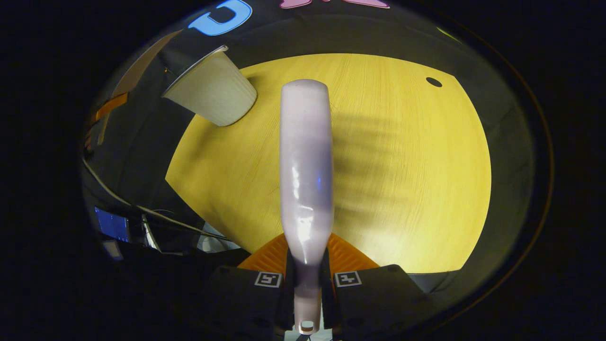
**I'd like the distance from the camera to pixel x=291, y=221. Measure in inches. A rough figure will do.**
About 3 inches.

**Which is farther from the spot the photo was taken from, pixel x=386, y=76 or the round yellow wood-grain table at x=402, y=189?**
Pixel x=386, y=76.

**Pixel x=319, y=78 nearer to the lens than pixel x=369, y=262? Reply YES or NO.**
NO.

**Give the depth of pixel x=292, y=104 relative to the camera. Measure in inches. A rough figure will do.**
About 3 inches.

**Find the distance between pixel x=376, y=137 and the camera. Measure in inches. A rough figure will do.**
About 8 inches.

**Work out how far pixel x=427, y=167 is from the camera's viewpoint. Measure in inches. A rough figure will do.**
About 7 inches.

**Next, the distance between the round yellow wood-grain table at x=402, y=189 and pixel x=376, y=137. Measure in inches. A rough figure will do.**
About 4 inches.

